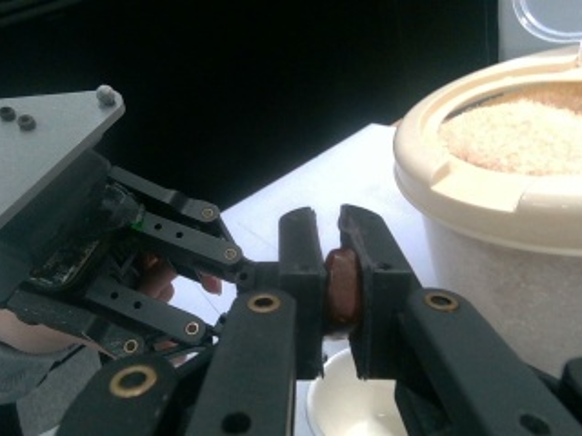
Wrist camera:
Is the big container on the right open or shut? It is open, with the pale grains inside showing.
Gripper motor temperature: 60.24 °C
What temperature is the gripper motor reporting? 60.24 °C
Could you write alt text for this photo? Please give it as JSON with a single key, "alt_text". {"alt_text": "A dark robotic gripper holds a small reddish-brown object above a white cup, beside a cream-rimmed container of pale grains and a second gripper."}
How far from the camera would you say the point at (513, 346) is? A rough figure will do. 22 centimetres
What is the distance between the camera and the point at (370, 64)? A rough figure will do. 148 centimetres
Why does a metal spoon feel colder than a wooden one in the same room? Metal conducts heat away from your hand faster than wood does, so it feels colder even at the same temperature.
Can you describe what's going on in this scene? A dark gripper in the foreground is pinching a small reddish-brown object above a white cup. To the right is a cream-rimmed container filled with pale grains, and on the left another gripper is visible with part of a person's hand behind it. A white sheet lies underneath, and the background is mostly black.
